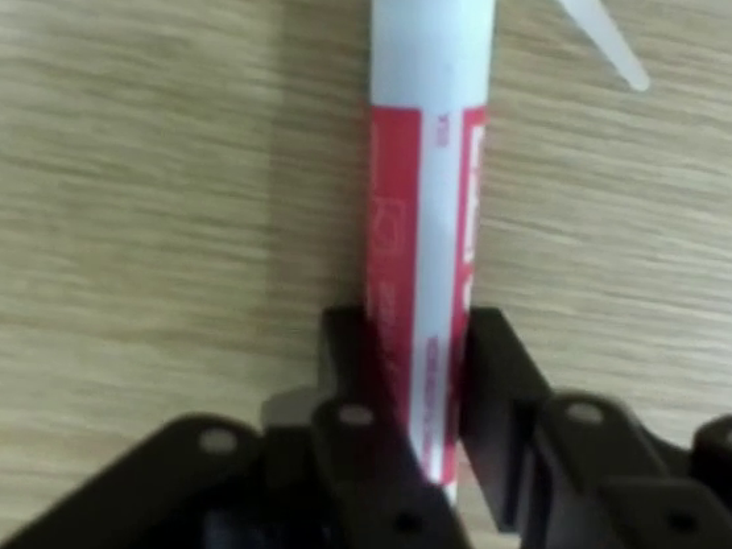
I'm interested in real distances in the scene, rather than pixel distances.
The direct distance between the point at (71, 269) and the point at (544, 4) works out to 9 centimeters.
Of the point at (71, 269) and the point at (715, 312), the one in front from the camera's view is the point at (71, 269).
Checking the point at (683, 544) against the point at (278, 19), the farther from the camera turns out to be the point at (278, 19).
Judging by eye, the point at (91, 419) is 17 centimeters from the camera.
distance from the point at (223, 83) to the point at (715, 312) is roughly 10 centimeters
Judging by eye, the point at (223, 83) is 16 centimeters from the camera.
From where the picture was taken, the point at (544, 4) is about 17 centimeters away.
